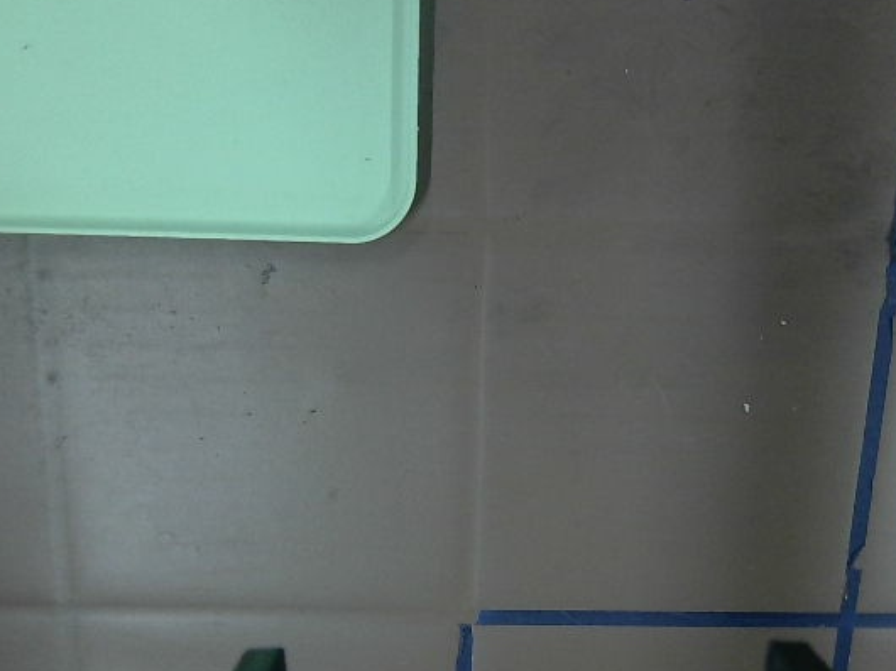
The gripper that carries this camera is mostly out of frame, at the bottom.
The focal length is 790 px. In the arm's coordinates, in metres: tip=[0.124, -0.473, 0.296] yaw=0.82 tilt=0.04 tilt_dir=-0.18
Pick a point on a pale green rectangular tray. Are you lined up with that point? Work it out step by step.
Pale green rectangular tray: at (149, 105)
Spot straight below the gripper: (477, 414)
Offset right in the picture ≈ -0.169 m
Offset up in the picture ≈ 0.173 m
Picture right, in the arm's axes = (cos(yaw), sin(yaw)) = (cos(0.82), sin(0.82)) = (0.682, 0.731)
Picture up, in the arm's axes = (-sin(yaw), cos(yaw)) = (-0.731, 0.682)
Move = offset right · picture right + offset up · picture up = -0.169 · (0.682, 0.731) + 0.173 · (-0.731, 0.682) = (-0.242, -0.006) m
New position = tip + move = (0.124, -0.473) + (-0.242, -0.006) = (-0.118, -0.479) m
Distance to move = √((-0.242)² + (-0.006)²) = 0.242 m
Lined up (within 0.02 m)? 0.242 ≥ 0.02, so no
